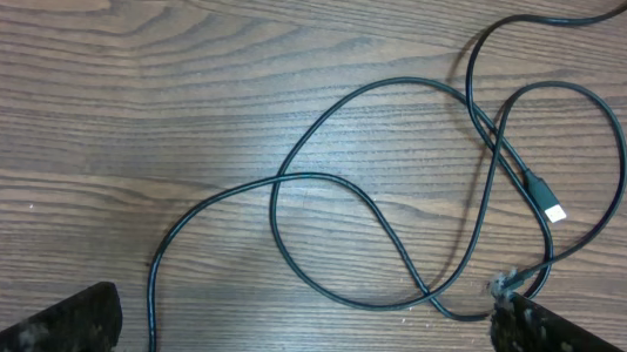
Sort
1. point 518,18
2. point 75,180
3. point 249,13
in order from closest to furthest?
1. point 75,180
2. point 249,13
3. point 518,18

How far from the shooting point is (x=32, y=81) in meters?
0.25

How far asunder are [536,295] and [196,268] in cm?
27.0

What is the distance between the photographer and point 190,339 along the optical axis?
0.26 m

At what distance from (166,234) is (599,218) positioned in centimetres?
35.2

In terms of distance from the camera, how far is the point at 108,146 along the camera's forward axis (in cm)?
25.5

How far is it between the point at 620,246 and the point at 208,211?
34.7 cm

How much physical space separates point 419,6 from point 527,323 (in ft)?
0.91

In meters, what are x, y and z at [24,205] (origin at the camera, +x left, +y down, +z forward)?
(0.188, 0.019, 0.245)

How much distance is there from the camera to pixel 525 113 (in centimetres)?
31.5

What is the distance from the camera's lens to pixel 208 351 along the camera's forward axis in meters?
0.26

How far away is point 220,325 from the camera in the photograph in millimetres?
265

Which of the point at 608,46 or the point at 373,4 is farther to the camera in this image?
the point at 608,46

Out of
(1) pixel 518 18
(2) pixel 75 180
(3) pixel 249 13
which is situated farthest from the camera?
(1) pixel 518 18

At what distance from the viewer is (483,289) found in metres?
0.30

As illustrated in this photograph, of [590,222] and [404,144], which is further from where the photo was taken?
[590,222]

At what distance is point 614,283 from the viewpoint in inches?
12.85

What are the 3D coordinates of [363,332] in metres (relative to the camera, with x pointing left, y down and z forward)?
(-0.037, 0.116, 0.284)

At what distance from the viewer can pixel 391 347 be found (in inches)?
11.32

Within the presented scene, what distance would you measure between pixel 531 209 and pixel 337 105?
7.19 inches

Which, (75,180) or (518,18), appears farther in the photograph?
(518,18)

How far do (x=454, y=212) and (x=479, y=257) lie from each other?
4.2 centimetres

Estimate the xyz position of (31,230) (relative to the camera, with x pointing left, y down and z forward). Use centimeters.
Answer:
(18.3, 3.5, 24.5)
